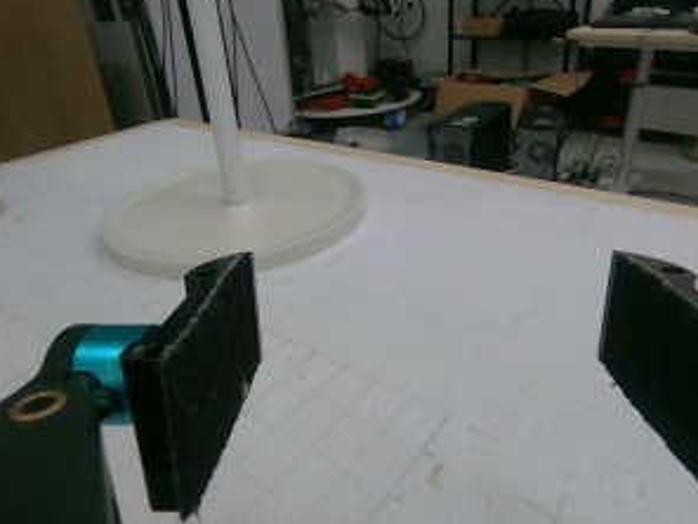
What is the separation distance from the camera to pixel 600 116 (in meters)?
2.509

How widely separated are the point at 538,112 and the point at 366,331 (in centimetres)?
174.7

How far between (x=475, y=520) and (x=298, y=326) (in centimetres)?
14.2

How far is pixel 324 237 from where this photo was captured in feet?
1.178

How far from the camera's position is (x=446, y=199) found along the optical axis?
1.381ft

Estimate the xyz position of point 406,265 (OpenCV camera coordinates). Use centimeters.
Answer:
(3.8, 0.2, 33.4)

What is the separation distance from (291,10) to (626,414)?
10.107 ft

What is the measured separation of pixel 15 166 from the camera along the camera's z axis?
60.0cm

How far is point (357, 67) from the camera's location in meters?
3.213

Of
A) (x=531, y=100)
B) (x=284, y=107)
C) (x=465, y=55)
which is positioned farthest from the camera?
(x=465, y=55)

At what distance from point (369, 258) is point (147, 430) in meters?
0.284

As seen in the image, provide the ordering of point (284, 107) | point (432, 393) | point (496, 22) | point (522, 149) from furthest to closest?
point (496, 22) → point (284, 107) → point (522, 149) → point (432, 393)

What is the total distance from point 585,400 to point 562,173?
79.56 inches

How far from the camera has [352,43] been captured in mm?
3106

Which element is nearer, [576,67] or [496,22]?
[576,67]

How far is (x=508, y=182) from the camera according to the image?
0.445 m

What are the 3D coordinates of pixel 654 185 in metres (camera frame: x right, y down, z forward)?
(1.240, -0.312, 2.009)

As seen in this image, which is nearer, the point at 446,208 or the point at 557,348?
the point at 557,348

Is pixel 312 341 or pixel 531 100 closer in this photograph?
pixel 312 341

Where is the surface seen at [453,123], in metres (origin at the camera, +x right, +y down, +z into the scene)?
(0.352, -0.462, 1.703)

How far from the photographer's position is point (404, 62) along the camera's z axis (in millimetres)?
3251

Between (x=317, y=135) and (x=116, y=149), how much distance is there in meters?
2.317

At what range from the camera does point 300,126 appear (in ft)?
9.330
